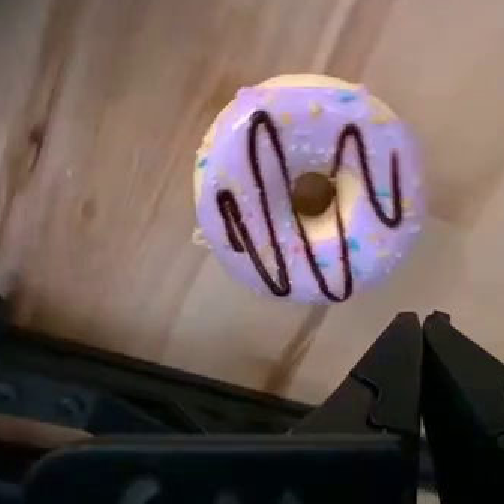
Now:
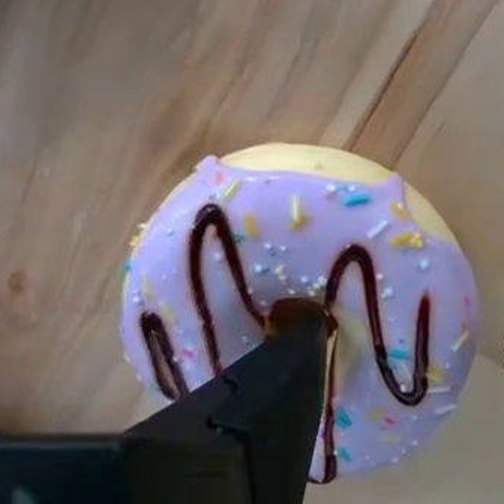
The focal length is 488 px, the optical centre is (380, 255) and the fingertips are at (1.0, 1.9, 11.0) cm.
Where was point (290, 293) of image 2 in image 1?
[312, 163]
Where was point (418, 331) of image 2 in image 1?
[392, 177]
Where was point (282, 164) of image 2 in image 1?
[299, 83]
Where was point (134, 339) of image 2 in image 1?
[212, 212]
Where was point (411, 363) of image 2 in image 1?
[391, 199]
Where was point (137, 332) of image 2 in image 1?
[214, 206]
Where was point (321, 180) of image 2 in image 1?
[325, 89]
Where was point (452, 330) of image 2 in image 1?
[411, 174]
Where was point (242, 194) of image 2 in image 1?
[279, 102]
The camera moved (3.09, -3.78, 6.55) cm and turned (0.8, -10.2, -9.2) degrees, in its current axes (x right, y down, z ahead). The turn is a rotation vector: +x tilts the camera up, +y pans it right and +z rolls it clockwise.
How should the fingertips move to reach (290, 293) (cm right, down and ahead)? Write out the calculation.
In image 1: (312, 163)
Lens distortion: small
With the camera's turn undone = (312, 163) rotated by (-0.8, 10.2, 9.2) degrees = (414, 168)
Disparity in y = 168 − 293 = -125 px
Pixels from centre = 168 − 255 = -87 px
Depth = (focal length × move down − pixels from centre × move ahead) ÷ disparity = (488 × (-3.78) − (-87) × 6.55) ÷ (-125) = (-1844.64 − (-569.85)) ÷ (-125) = -1274.79 ÷ (-125) = 10.2 cm
Right of the camera = (x − centre x) × depth ÷ focal length = (290 − 380) × 10.2 ÷ 488 = -1.9 cm
Down from the camera = (y − centre y) × depth ÷ focal length = (293 − 255) × 10.2 ÷ 488 = 0.8 cm
Offset = (right, down, depth) − fingertips = (-1.9, 0.8, 10.2) − (1.0, 1.9, 11.0) = (-2.9, -1.1, -0.8) cm
If I closed now, would that point be between the fingertips? maybe
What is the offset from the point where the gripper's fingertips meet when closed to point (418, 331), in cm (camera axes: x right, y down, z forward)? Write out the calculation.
In image 1: (392, 177)
Lens distortion: small
With the camera's turn undone = (392, 177) rotated by (-0.8, 10.2, 9.2) degrees = (492, 192)
Disparity in y = 192 − 331 = -139 px
Pixels from centre = 192 − 255 = -63 px
Depth = (focal length × move down − pixels from centre × move ahead) ÷ disparity = (488 × (-3.78) − (-63) × 6.55) ÷ (-139) = (-1844.64 − (-412.65)) ÷ (-139) = -1431.99 ÷ (-139) = 10.3 cm
Right of the camera = (x − centre x) × depth ÷ focal length = (418 − 380) × 10.3 ÷ 488 = 0.8 cm
Down from the camera = (y − centre y) × depth ÷ focal length = (331 − 255) × 10.3 ÷ 488 = 1.6 cm
Offset = (right, down, depth) − fingertips = (0.8, 1.6, 10.3) − (1.0, 1.9, 11.0) = (-0.2, -0.3, -0.7) cm
If I closed now, would that point be between the fingertips? yes
